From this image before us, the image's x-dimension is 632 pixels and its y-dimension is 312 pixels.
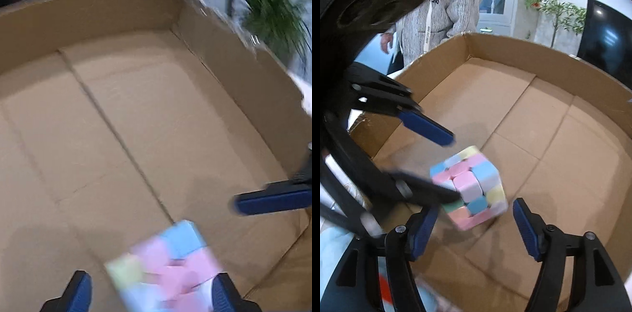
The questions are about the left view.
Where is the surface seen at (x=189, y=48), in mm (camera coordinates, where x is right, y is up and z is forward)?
(47, 154, 343)

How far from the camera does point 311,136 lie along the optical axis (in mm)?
256

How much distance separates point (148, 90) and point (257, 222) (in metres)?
0.182

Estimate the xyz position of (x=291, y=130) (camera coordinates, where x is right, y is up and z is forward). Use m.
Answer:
(0.157, 0.036, 0.275)

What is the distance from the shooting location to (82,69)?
0.873 ft

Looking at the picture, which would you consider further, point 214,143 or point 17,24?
point 214,143

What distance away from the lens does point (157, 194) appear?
8.98 inches

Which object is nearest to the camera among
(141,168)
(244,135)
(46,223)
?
(46,223)

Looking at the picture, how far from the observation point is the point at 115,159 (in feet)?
0.756

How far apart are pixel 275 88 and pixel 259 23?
1.153 meters

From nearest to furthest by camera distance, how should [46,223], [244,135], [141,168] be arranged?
1. [46,223]
2. [141,168]
3. [244,135]

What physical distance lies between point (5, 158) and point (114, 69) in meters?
0.152

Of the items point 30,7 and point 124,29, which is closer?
point 30,7

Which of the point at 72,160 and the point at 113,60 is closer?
the point at 72,160

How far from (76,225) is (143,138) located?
105mm

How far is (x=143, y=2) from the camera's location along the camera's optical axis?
28.3cm

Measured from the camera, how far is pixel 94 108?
248mm

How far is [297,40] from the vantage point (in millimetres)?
1211

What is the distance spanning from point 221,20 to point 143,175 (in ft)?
0.736

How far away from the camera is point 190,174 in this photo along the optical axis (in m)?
0.248

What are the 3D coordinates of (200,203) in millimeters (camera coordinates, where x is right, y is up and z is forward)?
(42, -44, 236)

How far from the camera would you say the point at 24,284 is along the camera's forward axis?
0.521ft

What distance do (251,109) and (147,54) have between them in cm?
14.5
